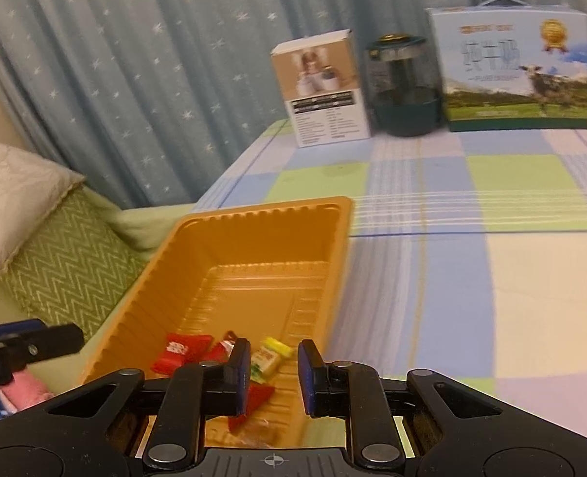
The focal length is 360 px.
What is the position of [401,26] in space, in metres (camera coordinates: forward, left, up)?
(0.699, -0.248, 0.478)

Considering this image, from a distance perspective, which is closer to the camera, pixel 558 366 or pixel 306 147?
pixel 558 366

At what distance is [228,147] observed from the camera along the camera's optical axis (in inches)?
39.72

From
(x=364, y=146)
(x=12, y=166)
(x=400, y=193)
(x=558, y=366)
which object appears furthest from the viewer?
(x=12, y=166)

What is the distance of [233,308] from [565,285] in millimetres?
345

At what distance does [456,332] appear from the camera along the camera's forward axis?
0.927 ft

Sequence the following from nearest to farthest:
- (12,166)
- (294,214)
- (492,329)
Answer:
1. (492,329)
2. (294,214)
3. (12,166)

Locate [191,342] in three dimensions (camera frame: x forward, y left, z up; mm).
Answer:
(334, 99, -100)

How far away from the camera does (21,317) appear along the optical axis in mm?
917

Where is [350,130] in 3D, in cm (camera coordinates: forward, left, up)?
(61.8, -10.2, 19.0)

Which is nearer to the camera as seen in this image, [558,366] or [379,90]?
[558,366]

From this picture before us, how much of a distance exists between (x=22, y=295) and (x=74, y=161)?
0.572 m

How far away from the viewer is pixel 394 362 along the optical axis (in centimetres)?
28.1

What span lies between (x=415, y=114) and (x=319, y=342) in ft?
1.495

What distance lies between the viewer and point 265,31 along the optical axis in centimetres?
74.7

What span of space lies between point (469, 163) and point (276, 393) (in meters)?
0.401

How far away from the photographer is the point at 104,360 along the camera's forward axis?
0.292 metres

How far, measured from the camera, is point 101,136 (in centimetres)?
116.9

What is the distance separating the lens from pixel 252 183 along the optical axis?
0.599 meters

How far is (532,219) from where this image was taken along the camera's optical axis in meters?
0.352

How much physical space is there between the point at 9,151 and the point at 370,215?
1.182 meters

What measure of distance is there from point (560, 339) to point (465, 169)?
0.286 m

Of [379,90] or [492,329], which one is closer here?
[492,329]
